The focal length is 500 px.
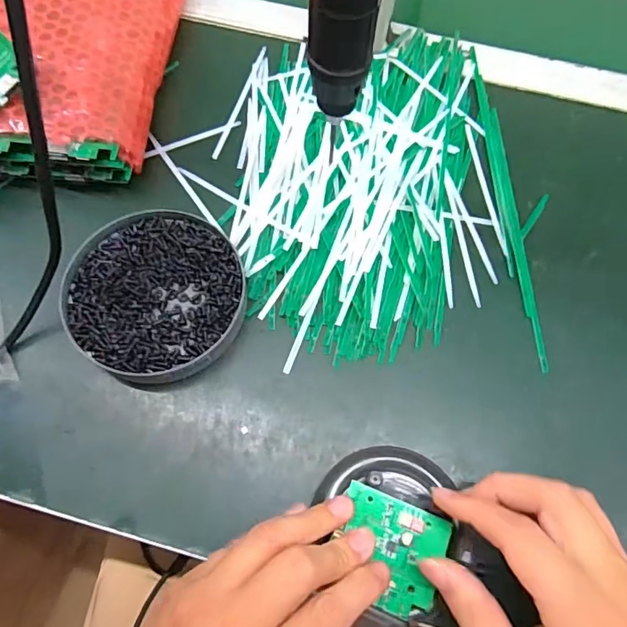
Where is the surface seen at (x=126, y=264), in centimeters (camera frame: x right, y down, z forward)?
(-12.1, -3.2, 32.2)

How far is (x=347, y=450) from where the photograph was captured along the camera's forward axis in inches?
11.86

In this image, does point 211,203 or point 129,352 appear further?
point 211,203

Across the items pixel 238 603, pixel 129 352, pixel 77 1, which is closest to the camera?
pixel 238 603

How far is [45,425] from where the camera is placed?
1.003 feet

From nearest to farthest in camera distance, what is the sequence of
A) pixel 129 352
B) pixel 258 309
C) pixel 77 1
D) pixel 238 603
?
pixel 238 603
pixel 129 352
pixel 258 309
pixel 77 1

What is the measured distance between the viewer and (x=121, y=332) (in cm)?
30.6

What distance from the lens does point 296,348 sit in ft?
1.060

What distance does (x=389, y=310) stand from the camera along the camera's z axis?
33.1 centimetres

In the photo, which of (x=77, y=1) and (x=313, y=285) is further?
(x=77, y=1)

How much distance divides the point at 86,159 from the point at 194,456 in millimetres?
208

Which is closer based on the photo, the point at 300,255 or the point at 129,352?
the point at 129,352

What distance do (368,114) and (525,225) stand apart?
0.474ft

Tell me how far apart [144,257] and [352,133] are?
181mm

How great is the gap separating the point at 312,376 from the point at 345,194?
13.4 centimetres

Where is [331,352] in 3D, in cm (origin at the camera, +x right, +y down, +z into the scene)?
(1.1, 2.5, 32.2)

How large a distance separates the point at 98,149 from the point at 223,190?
0.282 ft

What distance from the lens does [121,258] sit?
0.324 metres

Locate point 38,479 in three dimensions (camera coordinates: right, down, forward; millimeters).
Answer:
(-162, 98, 295)

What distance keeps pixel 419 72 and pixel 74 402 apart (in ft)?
1.181

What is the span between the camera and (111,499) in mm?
293

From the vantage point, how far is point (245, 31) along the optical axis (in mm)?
442

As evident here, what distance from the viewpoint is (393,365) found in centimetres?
32.2
